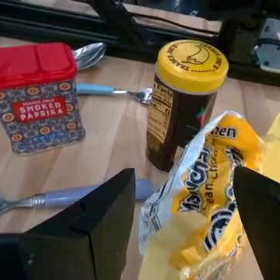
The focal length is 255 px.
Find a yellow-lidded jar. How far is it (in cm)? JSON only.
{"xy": [180, 101], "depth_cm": 17.3}
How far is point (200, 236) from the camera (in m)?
0.113
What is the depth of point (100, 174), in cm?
22.2
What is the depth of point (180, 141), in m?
0.202
